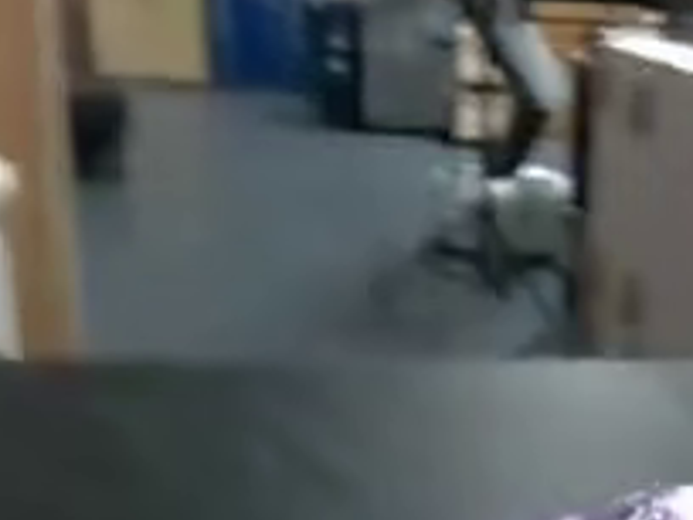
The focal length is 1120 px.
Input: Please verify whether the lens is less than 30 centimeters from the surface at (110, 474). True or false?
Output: False.
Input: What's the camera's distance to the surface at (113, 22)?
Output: 776 centimeters.
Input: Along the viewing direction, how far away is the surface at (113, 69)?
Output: 784 centimeters.
